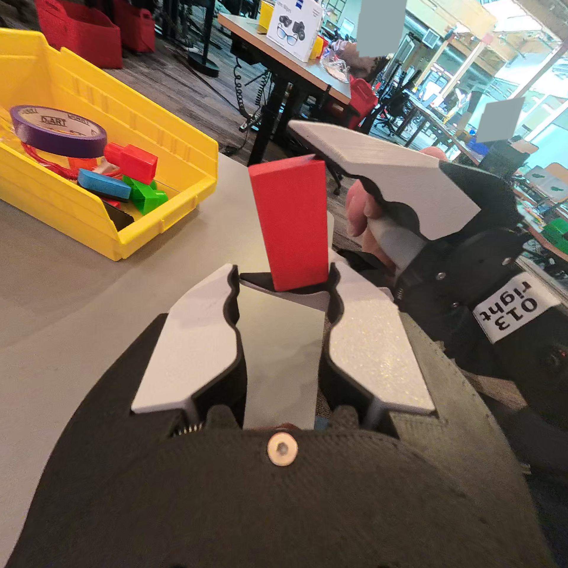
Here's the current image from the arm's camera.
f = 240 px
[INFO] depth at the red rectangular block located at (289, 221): 10.7 cm.
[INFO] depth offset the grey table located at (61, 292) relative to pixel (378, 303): 15.2 cm.
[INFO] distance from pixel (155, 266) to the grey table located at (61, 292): 9.5 cm.
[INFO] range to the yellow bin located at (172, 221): 32.1 cm.
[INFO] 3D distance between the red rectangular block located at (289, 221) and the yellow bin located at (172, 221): 26.9 cm.
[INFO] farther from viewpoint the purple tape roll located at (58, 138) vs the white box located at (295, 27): The white box.
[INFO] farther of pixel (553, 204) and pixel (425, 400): Pixel (553, 204).
